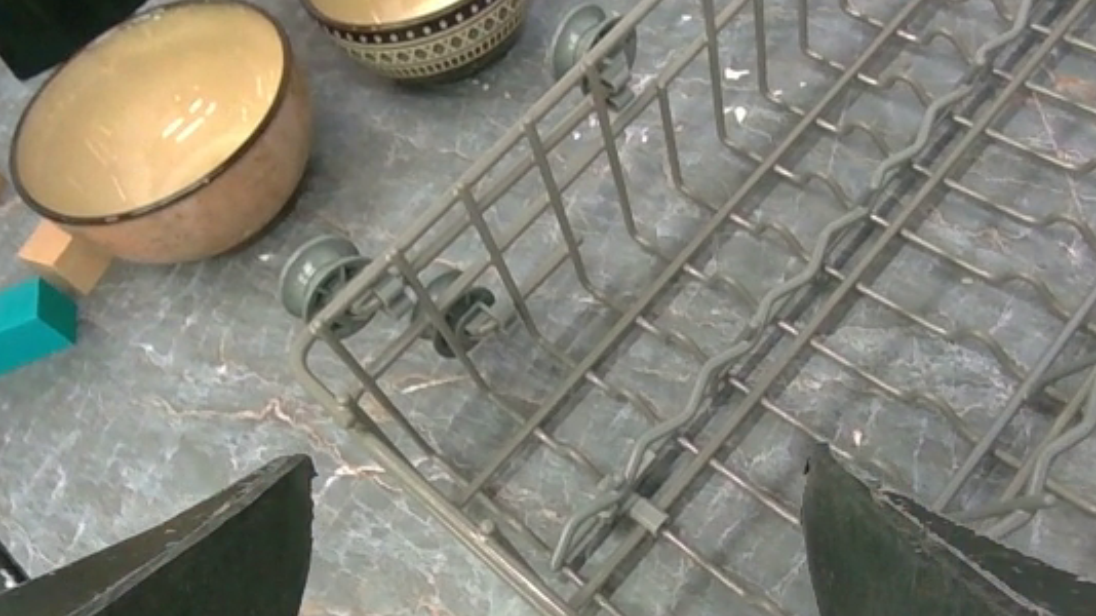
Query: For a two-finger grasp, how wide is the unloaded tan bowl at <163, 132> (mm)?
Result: 123 mm.
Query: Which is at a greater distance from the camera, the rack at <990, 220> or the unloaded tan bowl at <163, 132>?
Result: The unloaded tan bowl.
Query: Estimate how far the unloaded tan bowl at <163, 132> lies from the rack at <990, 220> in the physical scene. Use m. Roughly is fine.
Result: 0.36 m.
